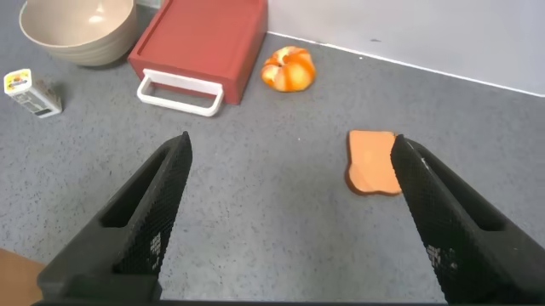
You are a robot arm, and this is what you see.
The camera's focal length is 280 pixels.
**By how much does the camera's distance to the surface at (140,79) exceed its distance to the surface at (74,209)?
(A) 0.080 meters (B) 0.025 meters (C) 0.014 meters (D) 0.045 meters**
A

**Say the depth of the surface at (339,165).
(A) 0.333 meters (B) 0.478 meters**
B

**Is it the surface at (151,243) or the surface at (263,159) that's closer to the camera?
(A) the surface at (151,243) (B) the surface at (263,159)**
A

